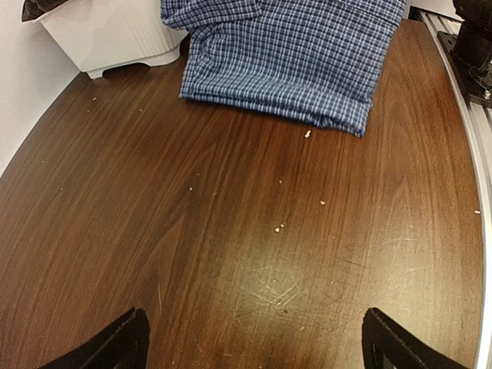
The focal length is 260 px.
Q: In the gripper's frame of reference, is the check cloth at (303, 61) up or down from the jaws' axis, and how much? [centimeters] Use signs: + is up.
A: 11.0
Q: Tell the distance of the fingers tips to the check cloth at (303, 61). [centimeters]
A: 23.9
